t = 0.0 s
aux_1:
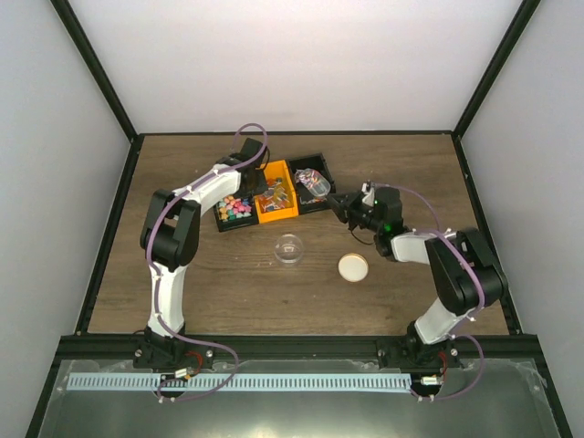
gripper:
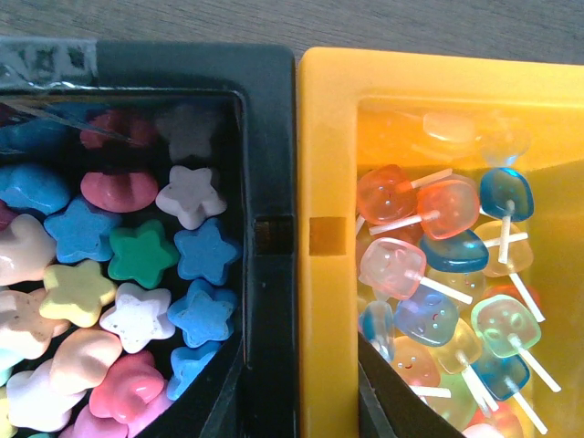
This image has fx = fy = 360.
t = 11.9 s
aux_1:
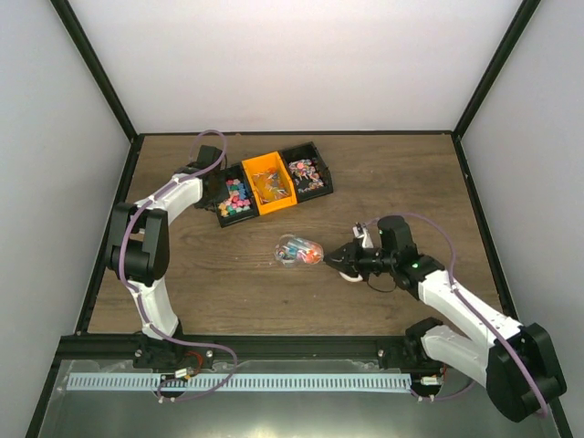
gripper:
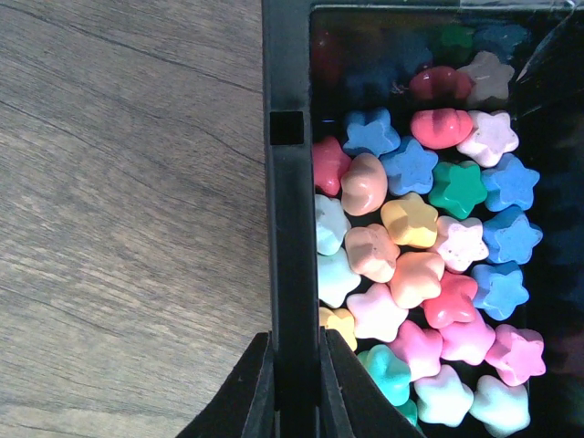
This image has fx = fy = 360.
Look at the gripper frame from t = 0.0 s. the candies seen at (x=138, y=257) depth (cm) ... 12
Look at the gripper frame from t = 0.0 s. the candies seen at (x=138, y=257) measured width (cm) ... 2
